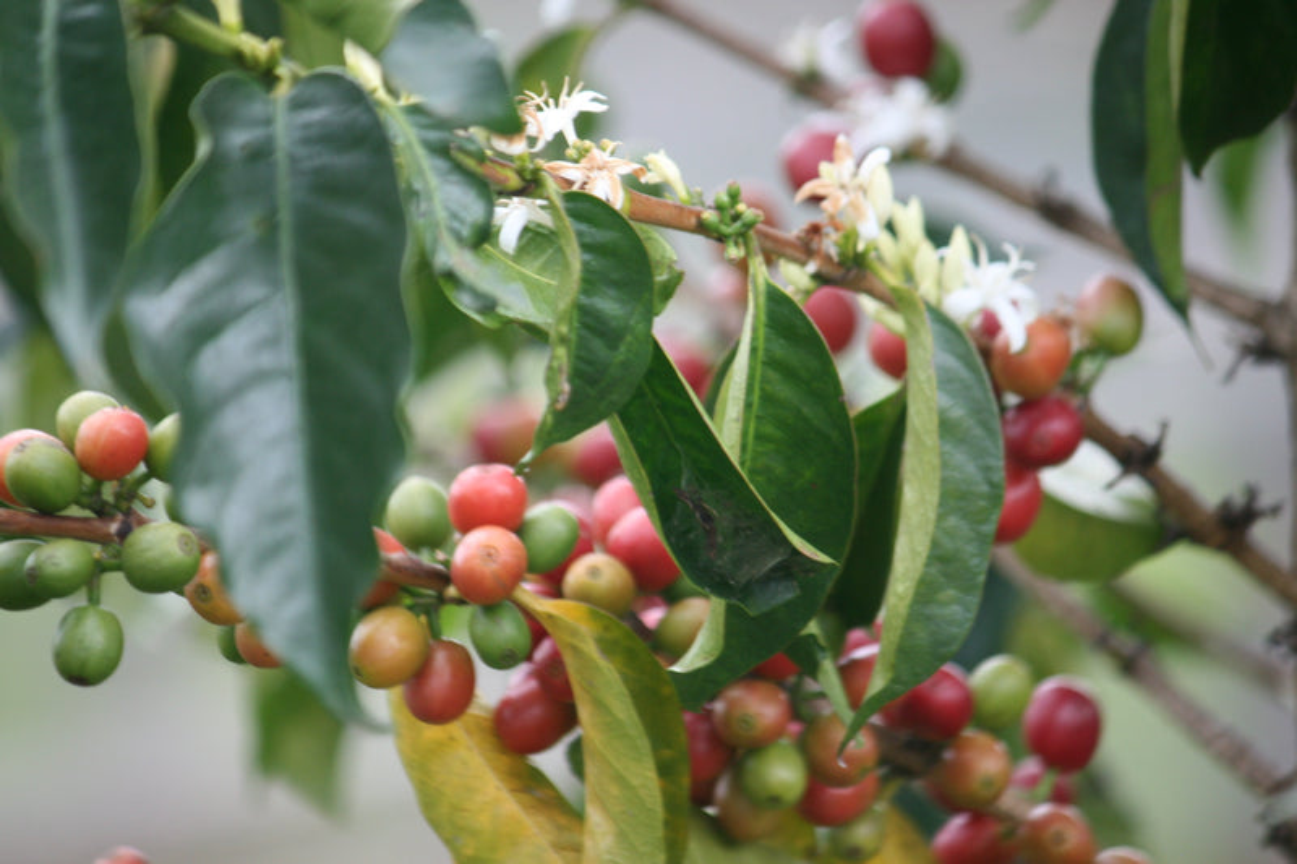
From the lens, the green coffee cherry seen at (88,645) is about 28.5 centimetres away.
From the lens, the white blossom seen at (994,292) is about 32.8 centimetres away.
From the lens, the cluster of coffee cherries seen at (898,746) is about 34.4 centimetres away.
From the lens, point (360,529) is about 23.9 centimetres away.
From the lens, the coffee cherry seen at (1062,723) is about 37.0 centimetres away.
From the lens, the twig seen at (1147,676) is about 43.2 centimetres away.
